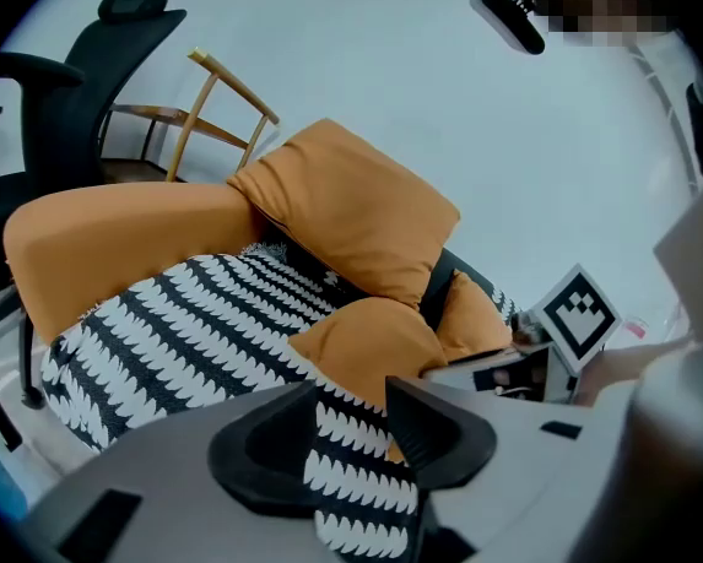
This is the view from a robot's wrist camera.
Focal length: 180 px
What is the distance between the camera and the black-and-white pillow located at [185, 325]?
Looks like 200 millimeters.

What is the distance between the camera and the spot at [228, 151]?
Looks like 552 millimeters.

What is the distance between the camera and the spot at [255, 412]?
Looks like 61 millimeters.

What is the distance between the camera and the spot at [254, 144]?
Looks like 502 millimeters.

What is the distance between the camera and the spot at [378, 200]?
Looks like 356 millimeters.

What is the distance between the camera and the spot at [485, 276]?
Looks like 540 millimeters.

